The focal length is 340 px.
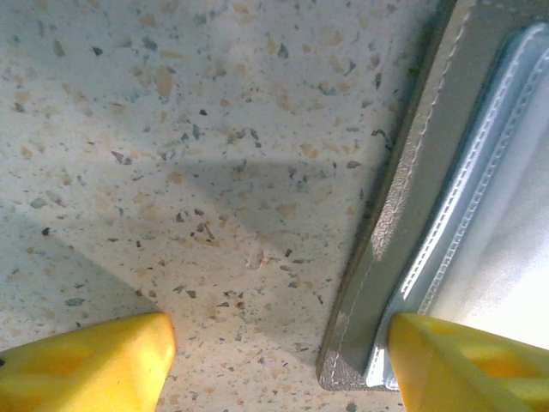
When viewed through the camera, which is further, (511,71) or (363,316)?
(363,316)

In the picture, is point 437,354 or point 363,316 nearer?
point 437,354

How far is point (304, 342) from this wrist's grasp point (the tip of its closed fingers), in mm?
9

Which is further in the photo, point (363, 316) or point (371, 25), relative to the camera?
point (363, 316)

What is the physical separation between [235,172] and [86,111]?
0.033 meters

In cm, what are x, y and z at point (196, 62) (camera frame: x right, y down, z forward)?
(-1.5, -2.8, 6.5)

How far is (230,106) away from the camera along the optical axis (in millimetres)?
69

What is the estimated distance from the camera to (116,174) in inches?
2.86

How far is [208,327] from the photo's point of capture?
3.57 inches

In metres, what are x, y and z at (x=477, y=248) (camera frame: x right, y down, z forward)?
(0.051, 0.011, 0.083)

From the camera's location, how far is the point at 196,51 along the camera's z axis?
0.065 meters

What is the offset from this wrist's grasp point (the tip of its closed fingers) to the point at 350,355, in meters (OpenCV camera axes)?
(0.021, 0.010, 0.004)

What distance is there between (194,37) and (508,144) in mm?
70

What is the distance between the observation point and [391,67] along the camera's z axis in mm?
68

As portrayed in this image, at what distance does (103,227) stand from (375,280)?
0.068m

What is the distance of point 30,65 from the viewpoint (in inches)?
2.49

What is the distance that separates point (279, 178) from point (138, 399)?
0.195 feet

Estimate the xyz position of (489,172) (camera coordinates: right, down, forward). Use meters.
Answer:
(0.049, -0.007, 0.075)

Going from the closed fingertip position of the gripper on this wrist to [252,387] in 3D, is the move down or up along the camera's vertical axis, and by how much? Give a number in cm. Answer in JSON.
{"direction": "down", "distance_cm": 2.1}

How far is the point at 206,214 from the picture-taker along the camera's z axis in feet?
0.255

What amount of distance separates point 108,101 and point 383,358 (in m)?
0.098

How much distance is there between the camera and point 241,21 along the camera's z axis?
0.063m

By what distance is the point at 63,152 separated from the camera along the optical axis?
0.070 metres

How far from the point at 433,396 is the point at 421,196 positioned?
43mm

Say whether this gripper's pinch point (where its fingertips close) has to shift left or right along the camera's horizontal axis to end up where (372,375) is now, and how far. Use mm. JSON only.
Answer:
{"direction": "right", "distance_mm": 29}
